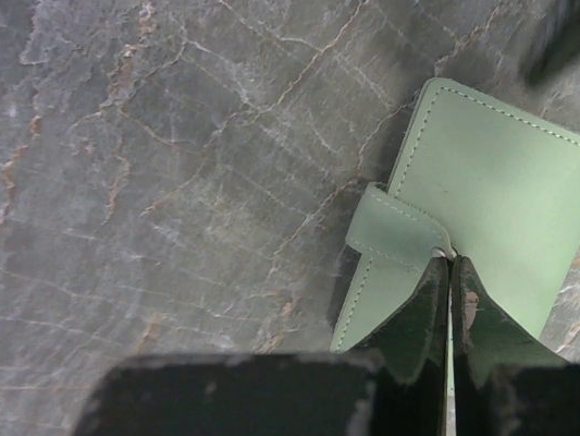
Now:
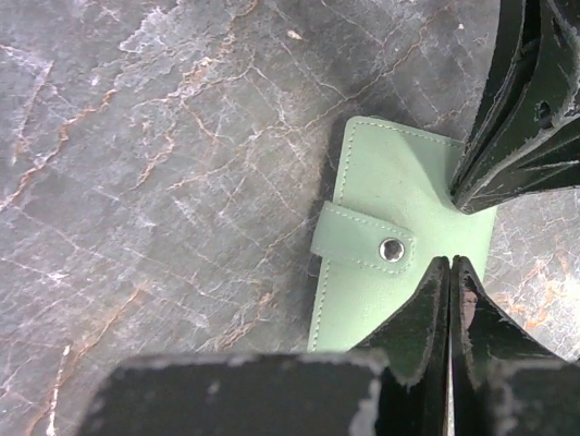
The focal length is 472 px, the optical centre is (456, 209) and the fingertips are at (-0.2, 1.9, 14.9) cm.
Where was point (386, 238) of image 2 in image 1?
[412, 229]
